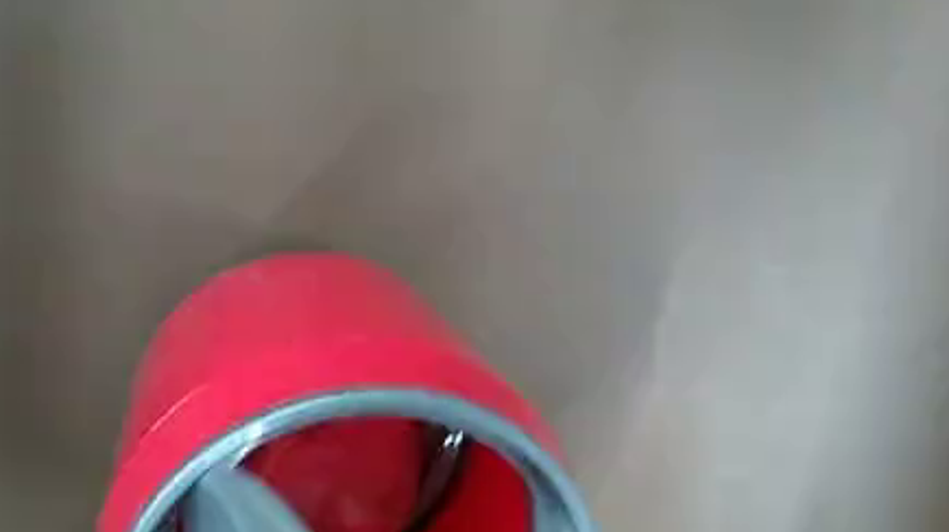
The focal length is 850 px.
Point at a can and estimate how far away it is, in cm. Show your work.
Pixel: (297, 343)
Endpoints: (107, 497), (578, 493)
Size in the image = √((578 - 107)² + (497 - 493)²) = 471 px
Actual size ≈ 15.4 cm
Distance from the camera = focal length · actual size / size in the image = 850 · 15.4 / 471 = 27.8 cm
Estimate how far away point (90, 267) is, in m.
0.426
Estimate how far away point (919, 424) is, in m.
0.557
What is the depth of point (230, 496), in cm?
24.3
